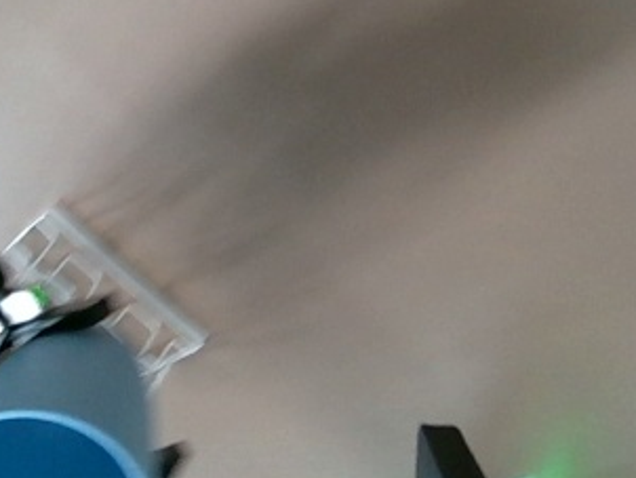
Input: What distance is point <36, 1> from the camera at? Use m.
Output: From the viewpoint of this photo, point <36, 1> is 0.65 m away.
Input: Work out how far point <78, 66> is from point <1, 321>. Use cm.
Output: Measured point to point, point <78, 66> and point <1, 321> are 40 cm apart.
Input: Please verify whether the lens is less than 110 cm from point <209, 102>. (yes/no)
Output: yes
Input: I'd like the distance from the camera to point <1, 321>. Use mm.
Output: The estimated depth of point <1, 321> from the camera is 343 mm.
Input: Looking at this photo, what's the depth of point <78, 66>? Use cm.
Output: From the viewpoint of this photo, point <78, 66> is 69 cm away.
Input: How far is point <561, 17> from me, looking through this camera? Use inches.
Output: The camera is separated from point <561, 17> by 20 in.
